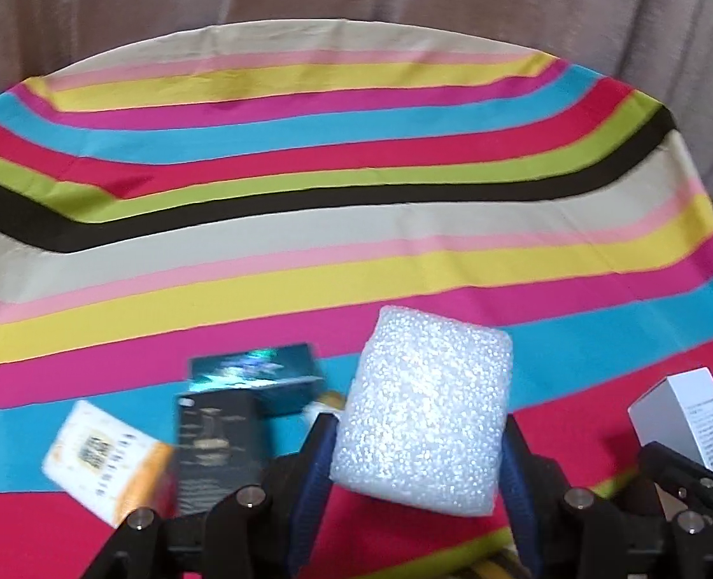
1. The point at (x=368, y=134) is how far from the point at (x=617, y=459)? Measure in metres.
Roughly 0.45 m.
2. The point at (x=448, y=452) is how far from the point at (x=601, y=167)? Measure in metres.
Roughly 0.48 m.
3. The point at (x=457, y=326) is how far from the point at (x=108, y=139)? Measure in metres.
Roughly 0.49 m.
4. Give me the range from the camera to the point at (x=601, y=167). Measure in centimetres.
Its depth is about 41 cm.
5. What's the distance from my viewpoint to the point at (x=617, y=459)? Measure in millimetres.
That's 181 mm.
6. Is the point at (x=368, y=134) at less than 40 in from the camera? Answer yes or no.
yes
